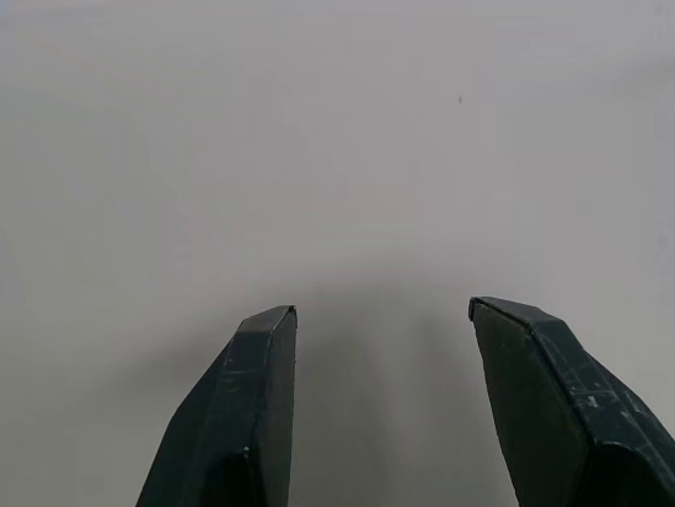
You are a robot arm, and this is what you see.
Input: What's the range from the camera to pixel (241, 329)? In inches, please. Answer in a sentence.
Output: Pixel (241, 329) appears at a camera distance of 3.2 inches.
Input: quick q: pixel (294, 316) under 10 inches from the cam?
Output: yes
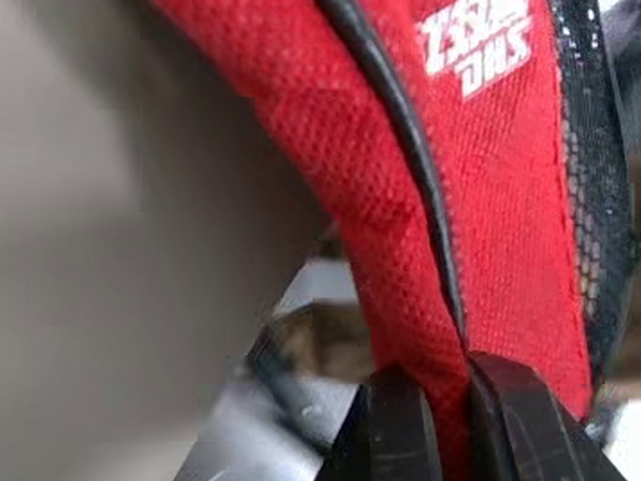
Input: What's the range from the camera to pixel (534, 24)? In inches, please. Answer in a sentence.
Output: Pixel (534, 24) appears at a camera distance of 4.8 inches.
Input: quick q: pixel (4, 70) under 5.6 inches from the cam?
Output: yes
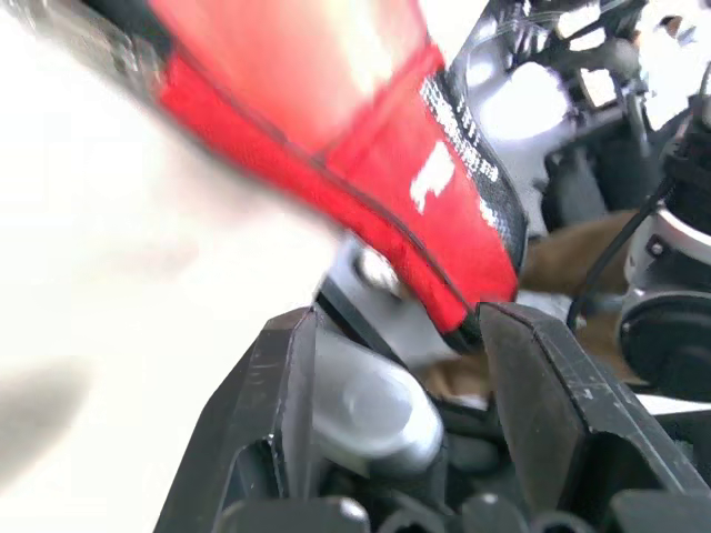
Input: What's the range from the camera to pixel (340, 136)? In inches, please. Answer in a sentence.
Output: Pixel (340, 136) appears at a camera distance of 6.5 inches.
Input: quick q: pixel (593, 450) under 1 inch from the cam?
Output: no
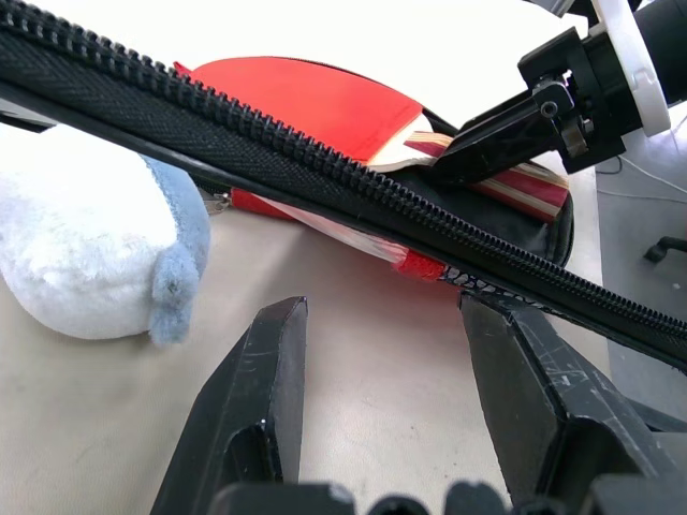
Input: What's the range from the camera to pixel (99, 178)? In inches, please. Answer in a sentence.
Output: Pixel (99, 178) appears at a camera distance of 4.9 inches.
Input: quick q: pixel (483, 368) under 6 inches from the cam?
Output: yes
